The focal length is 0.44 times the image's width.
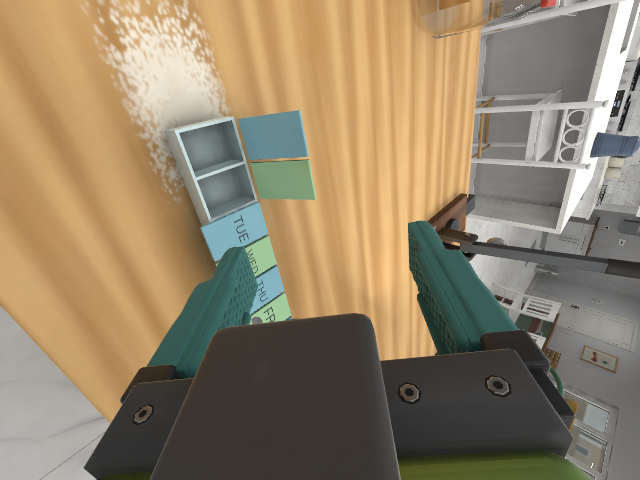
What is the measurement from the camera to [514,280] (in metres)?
6.227

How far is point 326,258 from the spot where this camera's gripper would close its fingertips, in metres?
0.268

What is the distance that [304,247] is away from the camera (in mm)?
389

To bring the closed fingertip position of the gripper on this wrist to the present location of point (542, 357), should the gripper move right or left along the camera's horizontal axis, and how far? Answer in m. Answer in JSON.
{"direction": "right", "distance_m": 0.050}

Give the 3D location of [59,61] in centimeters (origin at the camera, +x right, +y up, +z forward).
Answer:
(-17.0, 11.6, 19.2)

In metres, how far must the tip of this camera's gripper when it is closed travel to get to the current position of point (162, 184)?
0.177

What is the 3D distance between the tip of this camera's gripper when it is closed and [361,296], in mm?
375

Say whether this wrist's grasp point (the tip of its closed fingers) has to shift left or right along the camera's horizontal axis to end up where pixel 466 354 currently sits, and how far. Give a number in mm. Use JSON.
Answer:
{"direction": "right", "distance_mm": 29}

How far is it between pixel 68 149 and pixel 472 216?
2.838 metres

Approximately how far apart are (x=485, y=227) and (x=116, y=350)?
4363mm

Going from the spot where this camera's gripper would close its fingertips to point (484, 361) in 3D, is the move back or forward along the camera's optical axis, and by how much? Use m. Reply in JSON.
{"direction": "back", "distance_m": 0.093}

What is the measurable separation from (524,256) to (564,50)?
2.350 meters

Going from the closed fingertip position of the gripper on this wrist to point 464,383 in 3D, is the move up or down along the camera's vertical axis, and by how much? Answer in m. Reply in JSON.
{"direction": "down", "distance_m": 0.021}

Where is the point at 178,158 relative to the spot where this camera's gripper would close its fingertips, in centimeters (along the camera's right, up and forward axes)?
(-12.3, 7.7, 8.8)

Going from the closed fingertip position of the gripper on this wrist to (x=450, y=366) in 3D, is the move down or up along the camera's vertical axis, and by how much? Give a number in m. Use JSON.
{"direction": "down", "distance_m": 0.019}

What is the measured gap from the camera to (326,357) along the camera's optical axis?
0.155 feet

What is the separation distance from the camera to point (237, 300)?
13.6cm

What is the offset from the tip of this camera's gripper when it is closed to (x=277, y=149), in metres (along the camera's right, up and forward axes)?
(-0.040, 0.086, 0.093)

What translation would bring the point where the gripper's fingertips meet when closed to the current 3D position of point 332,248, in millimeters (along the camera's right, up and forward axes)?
(14, -4, 271)

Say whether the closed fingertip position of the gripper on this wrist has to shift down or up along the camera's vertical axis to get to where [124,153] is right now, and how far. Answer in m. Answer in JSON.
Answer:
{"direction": "up", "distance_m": 0.076}
